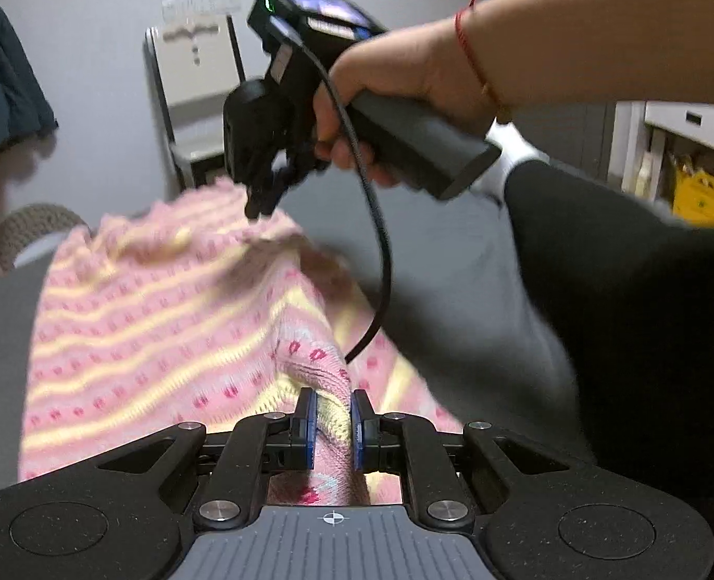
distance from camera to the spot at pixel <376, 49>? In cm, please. 18.3 cm.
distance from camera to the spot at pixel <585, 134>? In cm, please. 184.6 cm.
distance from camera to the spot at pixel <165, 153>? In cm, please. 141.2 cm.
